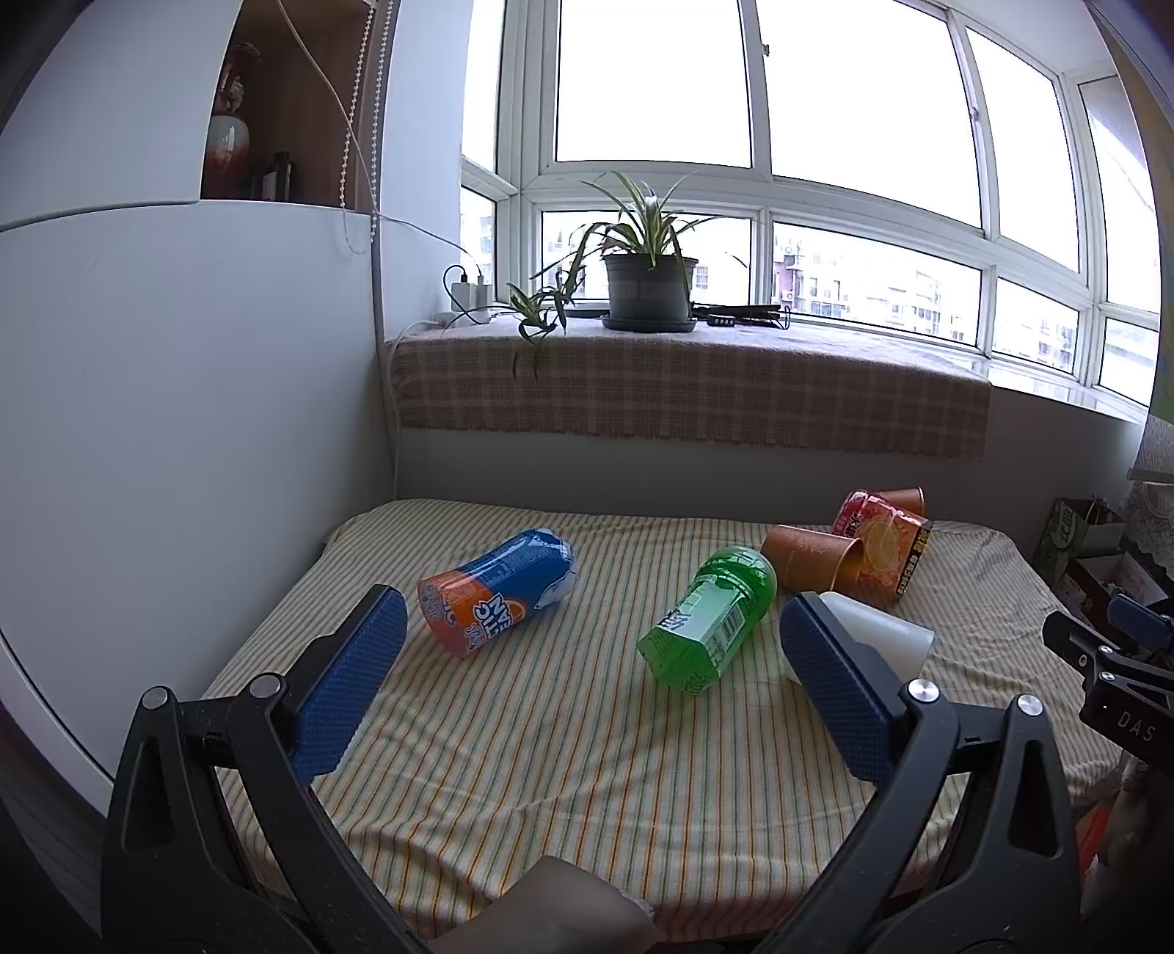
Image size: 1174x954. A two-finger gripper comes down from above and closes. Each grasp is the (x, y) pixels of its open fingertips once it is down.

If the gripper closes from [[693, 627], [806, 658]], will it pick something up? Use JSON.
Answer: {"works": false, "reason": "finger_hits_object"}

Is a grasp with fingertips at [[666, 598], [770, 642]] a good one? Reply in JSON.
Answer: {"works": true}

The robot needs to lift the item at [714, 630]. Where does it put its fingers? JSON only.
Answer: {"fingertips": [[674, 600], [763, 638]]}

